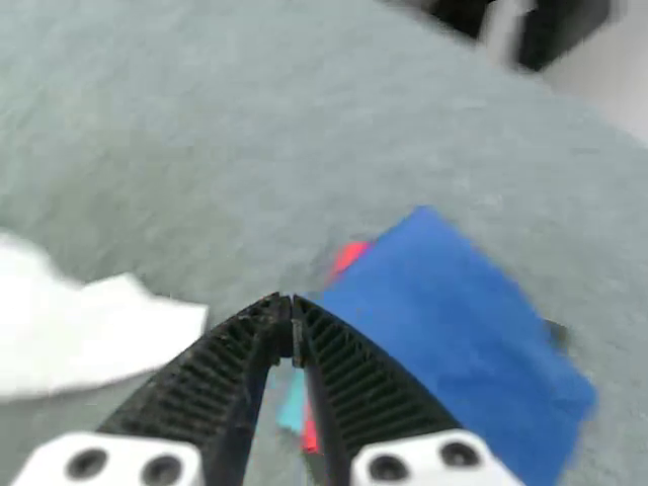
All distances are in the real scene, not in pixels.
**Question:** Report the point-to-point distance between the spot at x=201, y=180 and the spot at x=61, y=28.
**Answer:** 0.149 m

**Question:** Which sits closer to the camera, the spot at x=625, y=172 or the spot at x=61, y=28, in this frame?
**Answer:** the spot at x=61, y=28

**Question:** Can you measure the spot at x=244, y=56 to the spot at x=280, y=389?
**Answer:** 0.251 m

